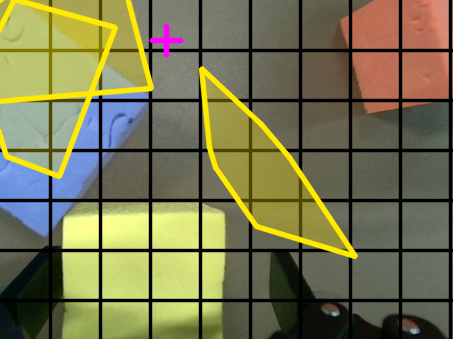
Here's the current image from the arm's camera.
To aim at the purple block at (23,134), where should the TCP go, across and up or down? Left 4.6 cm / up 6.6 cm.
